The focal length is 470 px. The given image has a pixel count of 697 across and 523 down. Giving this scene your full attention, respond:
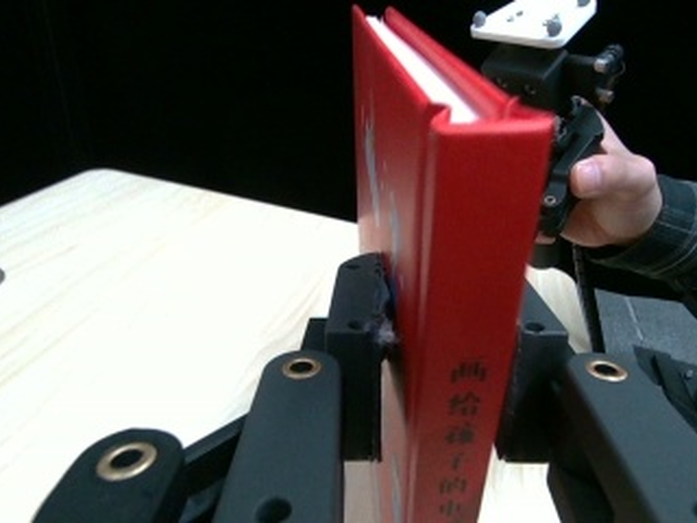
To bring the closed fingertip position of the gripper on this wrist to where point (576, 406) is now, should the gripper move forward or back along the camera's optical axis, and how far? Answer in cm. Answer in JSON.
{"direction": "back", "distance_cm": 4.7}

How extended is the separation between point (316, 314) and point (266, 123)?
1.092 m

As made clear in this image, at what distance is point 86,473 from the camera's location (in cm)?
5.5

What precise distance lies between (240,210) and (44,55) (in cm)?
125.3

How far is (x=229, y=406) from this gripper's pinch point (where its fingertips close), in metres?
0.242

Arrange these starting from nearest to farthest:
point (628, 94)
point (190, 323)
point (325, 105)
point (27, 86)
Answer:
1. point (190, 323)
2. point (628, 94)
3. point (325, 105)
4. point (27, 86)

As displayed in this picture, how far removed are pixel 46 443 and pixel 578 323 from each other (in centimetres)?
41.3

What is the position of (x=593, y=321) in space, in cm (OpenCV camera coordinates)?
(22.5, 5.5, 41.8)

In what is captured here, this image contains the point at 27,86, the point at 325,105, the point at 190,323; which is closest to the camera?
the point at 190,323

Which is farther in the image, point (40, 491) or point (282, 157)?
point (282, 157)

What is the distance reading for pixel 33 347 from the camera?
0.347 metres

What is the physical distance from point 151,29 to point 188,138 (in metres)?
0.310

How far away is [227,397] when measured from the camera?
322mm

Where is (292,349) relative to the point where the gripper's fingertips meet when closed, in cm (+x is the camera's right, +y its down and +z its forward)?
(-6.0, 6.0, 25.5)

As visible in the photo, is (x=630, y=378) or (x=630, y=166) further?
(x=630, y=166)

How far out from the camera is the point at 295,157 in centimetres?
140.0

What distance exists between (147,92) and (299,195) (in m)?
0.560

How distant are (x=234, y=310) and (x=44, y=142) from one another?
142.0cm

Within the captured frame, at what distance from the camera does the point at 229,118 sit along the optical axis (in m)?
1.420

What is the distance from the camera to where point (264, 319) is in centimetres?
39.6

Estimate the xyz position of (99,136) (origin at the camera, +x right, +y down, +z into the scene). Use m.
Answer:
(-0.817, -0.413, 1.613)

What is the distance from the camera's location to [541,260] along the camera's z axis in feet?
1.127

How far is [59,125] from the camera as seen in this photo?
4.971 ft

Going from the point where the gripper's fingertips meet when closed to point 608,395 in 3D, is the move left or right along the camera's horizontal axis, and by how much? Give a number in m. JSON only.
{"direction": "right", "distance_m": 0.019}

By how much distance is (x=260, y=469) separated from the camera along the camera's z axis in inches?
2.10

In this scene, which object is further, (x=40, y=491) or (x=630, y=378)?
(x=40, y=491)

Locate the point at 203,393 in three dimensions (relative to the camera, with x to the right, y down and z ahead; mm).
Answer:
(-96, 88, 324)
